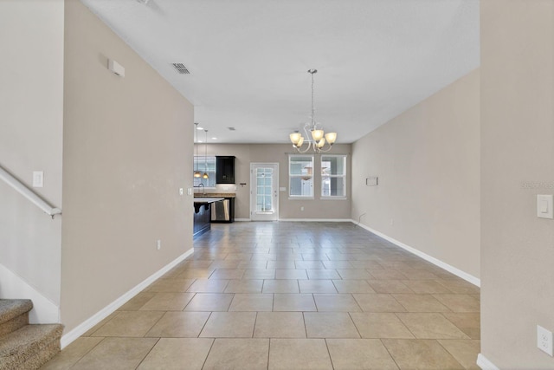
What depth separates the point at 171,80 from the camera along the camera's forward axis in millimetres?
3543

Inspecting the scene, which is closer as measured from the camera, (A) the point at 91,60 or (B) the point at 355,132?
(A) the point at 91,60

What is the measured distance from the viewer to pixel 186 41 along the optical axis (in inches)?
103

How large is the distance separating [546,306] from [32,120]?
3.37m

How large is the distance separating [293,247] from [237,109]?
113 inches

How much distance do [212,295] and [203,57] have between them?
8.71 ft

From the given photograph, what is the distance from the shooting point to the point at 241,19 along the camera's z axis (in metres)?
2.27

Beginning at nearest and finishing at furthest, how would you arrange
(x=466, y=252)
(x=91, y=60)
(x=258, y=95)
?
(x=91, y=60) < (x=466, y=252) < (x=258, y=95)

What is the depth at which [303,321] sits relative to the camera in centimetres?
229

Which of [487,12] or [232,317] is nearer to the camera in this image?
[487,12]

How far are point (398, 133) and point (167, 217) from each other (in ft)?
14.9

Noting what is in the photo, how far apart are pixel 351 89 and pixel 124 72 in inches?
116

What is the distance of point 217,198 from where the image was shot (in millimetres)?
7352

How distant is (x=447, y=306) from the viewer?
258cm

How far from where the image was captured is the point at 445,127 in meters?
3.71

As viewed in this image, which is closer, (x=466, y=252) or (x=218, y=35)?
(x=218, y=35)

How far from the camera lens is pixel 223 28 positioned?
2393 mm

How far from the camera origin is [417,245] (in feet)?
14.6

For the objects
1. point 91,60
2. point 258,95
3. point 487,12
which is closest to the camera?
point 487,12

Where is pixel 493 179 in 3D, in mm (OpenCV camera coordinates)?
(1351, -32, 1611)

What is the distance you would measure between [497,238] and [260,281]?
7.99 feet

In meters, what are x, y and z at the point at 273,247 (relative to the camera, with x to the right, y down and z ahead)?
(-0.08, 1.21, 5.04)

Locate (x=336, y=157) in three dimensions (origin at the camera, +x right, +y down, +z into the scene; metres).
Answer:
(2.04, -0.95, 8.88)
